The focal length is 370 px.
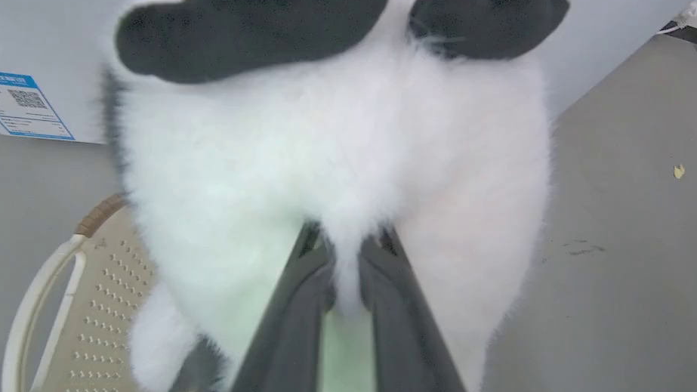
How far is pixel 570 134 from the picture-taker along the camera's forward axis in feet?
2.220

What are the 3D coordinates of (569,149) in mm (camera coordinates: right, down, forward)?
(405, -86, 661)

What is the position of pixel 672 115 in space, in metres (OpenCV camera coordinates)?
(0.731, -0.182, 0.787)

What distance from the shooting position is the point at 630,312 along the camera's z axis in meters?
0.544

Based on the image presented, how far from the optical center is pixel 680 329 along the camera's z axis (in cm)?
55.1

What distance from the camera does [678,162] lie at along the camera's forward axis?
723 mm

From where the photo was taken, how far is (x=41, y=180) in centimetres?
42.5

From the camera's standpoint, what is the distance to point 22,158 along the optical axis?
16.87 inches

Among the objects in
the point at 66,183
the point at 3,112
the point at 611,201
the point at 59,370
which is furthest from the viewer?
the point at 611,201

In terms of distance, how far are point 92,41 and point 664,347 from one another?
31.50 inches

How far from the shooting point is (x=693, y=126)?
790 millimetres

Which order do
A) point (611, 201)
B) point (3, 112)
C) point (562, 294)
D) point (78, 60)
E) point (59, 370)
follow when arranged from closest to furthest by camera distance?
point (59, 370) < point (78, 60) < point (3, 112) < point (562, 294) < point (611, 201)

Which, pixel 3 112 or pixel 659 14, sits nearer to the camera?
pixel 659 14

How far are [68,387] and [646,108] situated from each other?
1.050 metres

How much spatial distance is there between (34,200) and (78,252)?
0.715ft

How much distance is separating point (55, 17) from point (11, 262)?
27.1 centimetres

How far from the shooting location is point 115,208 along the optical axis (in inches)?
11.24

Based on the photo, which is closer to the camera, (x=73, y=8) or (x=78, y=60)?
(x=73, y=8)

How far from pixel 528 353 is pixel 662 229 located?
389 millimetres

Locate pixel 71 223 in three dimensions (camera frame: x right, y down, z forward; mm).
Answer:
(-313, 31, 415)

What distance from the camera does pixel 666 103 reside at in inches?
31.42

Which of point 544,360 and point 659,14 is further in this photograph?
point 544,360

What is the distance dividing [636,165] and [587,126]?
12.0cm
